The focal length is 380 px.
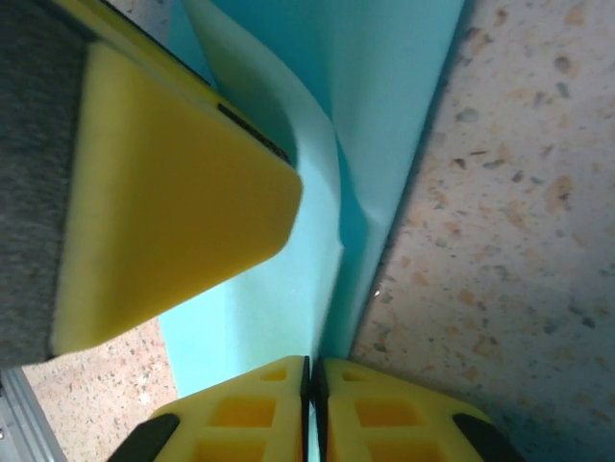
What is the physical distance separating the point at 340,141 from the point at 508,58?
3.3cm

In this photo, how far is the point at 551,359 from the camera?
2.46 inches

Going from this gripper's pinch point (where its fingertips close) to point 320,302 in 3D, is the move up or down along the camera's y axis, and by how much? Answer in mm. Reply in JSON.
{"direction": "up", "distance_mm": 19}

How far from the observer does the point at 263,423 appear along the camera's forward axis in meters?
0.07

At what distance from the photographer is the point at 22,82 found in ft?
0.10

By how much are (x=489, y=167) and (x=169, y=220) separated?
2.09 inches

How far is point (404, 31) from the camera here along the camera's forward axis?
6.9 centimetres

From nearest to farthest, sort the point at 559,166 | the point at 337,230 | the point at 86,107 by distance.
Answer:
the point at 86,107, the point at 559,166, the point at 337,230

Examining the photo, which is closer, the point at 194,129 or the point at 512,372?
the point at 194,129

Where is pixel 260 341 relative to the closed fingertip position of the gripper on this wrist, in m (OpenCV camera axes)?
(-0.015, -0.005, 0.013)

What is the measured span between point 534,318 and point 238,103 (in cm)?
8.3

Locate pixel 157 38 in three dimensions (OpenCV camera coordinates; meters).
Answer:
(-0.050, -0.064, 0.122)

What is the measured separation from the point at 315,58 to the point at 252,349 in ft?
0.26

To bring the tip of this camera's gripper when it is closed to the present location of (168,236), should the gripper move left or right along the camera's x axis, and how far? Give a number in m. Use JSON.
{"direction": "left", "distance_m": 0.017}

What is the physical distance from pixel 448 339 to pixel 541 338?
16 mm

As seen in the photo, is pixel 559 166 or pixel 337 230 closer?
pixel 559 166

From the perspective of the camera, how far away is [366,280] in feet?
0.27

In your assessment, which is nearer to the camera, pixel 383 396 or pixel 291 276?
pixel 383 396

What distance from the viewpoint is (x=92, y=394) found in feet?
0.66

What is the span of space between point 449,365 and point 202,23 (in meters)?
0.11

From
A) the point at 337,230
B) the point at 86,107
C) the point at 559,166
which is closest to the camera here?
the point at 86,107

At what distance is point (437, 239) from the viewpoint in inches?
2.84

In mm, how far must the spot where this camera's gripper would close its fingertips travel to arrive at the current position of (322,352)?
6

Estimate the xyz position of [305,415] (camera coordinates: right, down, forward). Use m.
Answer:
(-0.001, 0.035, 0.072)

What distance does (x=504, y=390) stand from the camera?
0.223 feet

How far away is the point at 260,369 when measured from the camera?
81 millimetres

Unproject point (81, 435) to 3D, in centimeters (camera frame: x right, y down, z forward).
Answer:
(-13.5, 11.9, 22.1)
